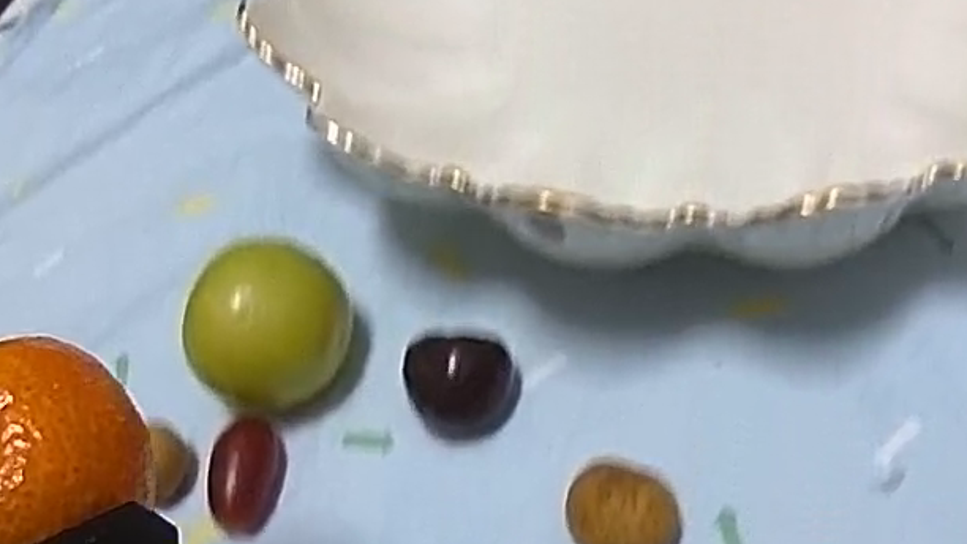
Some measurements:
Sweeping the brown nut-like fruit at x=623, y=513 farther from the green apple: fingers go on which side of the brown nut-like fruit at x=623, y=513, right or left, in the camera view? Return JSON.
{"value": "left"}
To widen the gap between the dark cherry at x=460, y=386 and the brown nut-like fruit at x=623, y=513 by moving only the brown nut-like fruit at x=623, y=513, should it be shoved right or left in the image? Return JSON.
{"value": "right"}
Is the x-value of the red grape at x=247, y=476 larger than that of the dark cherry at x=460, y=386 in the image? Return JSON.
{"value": "no"}
